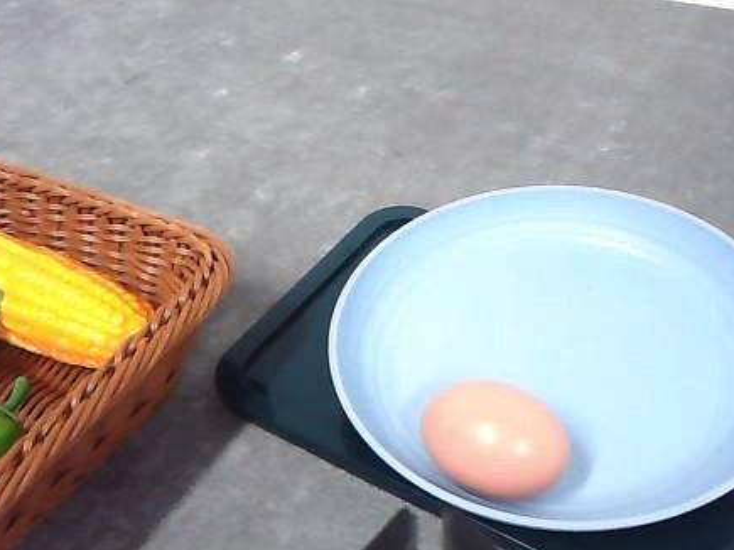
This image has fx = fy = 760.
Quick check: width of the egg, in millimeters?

~57 mm

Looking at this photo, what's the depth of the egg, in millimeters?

~278 mm

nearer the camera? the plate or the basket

The basket

